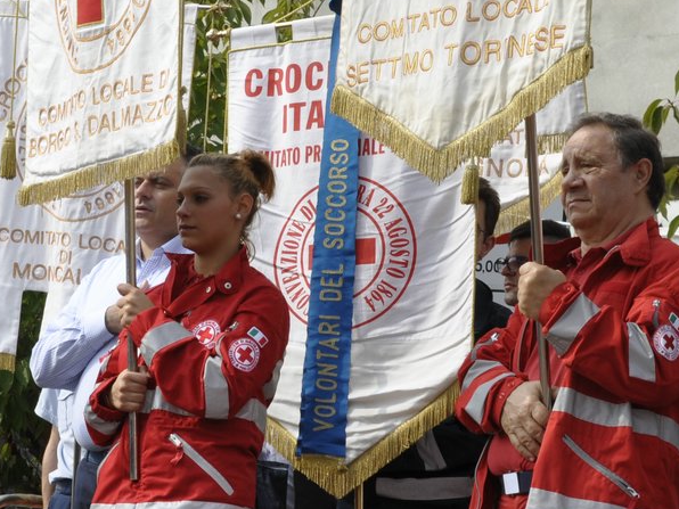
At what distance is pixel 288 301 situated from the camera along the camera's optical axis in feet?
27.9

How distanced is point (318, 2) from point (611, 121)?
3.93m

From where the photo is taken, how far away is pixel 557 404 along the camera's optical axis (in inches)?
229

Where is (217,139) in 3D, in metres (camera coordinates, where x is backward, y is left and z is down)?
(-11.57, 0.67, -0.63)

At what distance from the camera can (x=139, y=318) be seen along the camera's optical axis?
6.58 m

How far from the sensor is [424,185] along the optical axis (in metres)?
7.84

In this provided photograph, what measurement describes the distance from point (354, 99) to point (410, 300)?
3.97 ft

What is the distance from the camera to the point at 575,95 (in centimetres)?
826

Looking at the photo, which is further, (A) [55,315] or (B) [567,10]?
(A) [55,315]

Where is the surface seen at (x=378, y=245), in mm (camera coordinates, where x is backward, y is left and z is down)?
(-7744, -142, -33)

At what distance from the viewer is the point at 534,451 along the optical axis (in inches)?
235

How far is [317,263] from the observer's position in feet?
25.0

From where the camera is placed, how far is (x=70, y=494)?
24.3 feet

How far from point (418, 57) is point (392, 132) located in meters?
0.25

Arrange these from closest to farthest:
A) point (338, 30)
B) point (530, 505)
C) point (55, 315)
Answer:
point (530, 505), point (338, 30), point (55, 315)

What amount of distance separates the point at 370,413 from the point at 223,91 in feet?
15.4

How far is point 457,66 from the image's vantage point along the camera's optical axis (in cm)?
643

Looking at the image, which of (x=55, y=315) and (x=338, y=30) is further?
(x=55, y=315)

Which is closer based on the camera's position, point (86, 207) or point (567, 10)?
point (567, 10)

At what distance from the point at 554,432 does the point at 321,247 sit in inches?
79.0

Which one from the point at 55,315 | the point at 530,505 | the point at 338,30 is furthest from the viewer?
the point at 55,315

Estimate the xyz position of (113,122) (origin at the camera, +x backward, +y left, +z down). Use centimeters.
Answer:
(-717, 77, -45)

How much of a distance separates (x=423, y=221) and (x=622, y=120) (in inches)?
67.7
